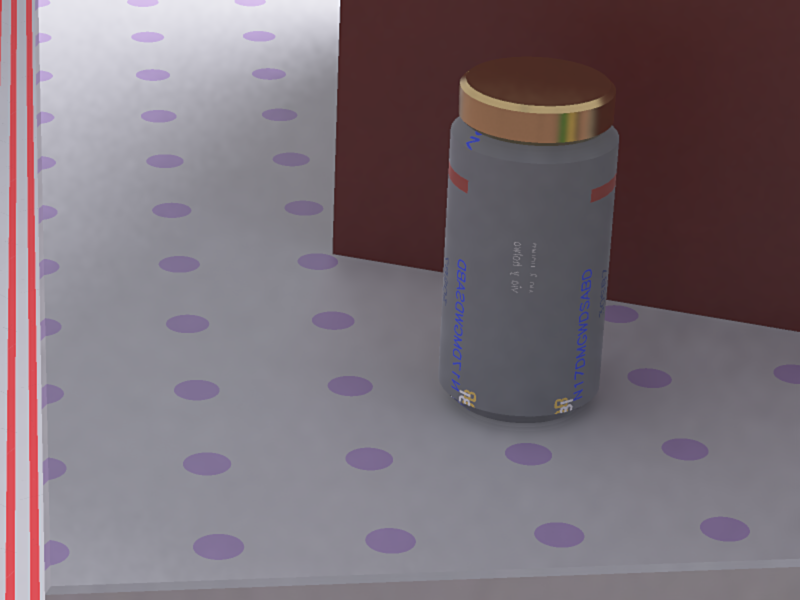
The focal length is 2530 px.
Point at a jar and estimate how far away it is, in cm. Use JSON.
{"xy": [528, 238], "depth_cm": 90.6}
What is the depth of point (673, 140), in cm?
101.1
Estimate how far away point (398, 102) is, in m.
1.041
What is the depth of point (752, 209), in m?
1.012
